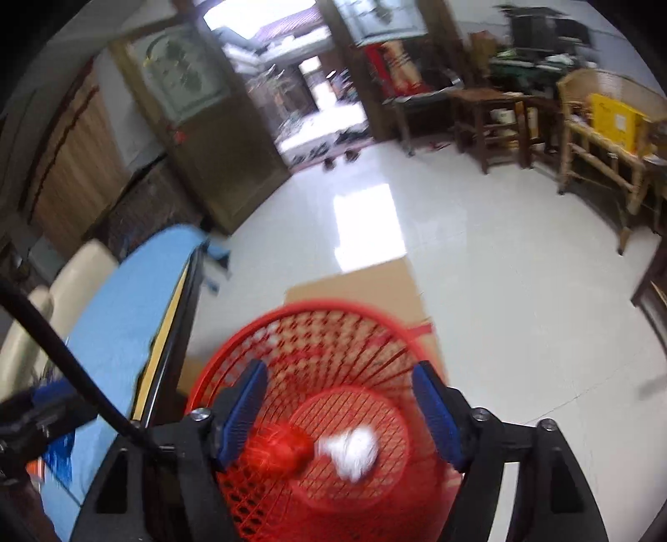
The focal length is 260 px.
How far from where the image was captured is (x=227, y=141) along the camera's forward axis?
1.64 meters

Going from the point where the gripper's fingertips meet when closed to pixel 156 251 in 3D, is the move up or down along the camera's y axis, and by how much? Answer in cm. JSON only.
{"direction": "up", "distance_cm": 13.4}

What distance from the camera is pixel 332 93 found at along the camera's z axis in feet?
13.92

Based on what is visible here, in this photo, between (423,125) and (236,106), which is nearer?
(236,106)

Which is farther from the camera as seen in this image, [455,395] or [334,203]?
[334,203]

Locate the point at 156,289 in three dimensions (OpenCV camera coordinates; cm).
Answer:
(-28.8, -0.6, 33.5)

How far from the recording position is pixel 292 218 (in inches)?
65.97

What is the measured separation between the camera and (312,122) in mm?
3995

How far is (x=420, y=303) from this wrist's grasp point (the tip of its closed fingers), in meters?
0.26

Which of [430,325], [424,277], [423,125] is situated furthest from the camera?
[423,125]

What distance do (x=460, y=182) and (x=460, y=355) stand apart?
1.07m

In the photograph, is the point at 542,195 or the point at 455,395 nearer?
the point at 455,395

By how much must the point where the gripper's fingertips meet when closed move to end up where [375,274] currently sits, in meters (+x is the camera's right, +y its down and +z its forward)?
(0.063, -0.068, 0.299)

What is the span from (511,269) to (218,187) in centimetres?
195.2

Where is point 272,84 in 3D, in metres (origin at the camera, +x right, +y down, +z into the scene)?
(-1.252, -4.028, 3.606)

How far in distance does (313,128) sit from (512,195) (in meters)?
3.73

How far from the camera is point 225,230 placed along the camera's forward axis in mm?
1851

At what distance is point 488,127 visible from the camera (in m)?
1.05

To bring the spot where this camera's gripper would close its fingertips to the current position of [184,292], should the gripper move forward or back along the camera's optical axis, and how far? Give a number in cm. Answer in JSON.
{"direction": "forward", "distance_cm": 15.4}

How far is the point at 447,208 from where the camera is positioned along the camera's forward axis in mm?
1173

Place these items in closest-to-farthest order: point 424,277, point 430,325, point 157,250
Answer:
point 430,325 → point 157,250 → point 424,277

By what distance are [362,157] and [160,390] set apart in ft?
7.37

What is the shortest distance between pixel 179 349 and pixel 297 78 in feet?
18.96

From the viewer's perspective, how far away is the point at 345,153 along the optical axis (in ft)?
6.75

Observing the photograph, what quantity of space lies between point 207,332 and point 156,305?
105.0cm

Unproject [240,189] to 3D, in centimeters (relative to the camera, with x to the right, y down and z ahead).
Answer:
(-79.9, -84.9, 187.2)

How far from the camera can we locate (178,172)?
164.8 centimetres
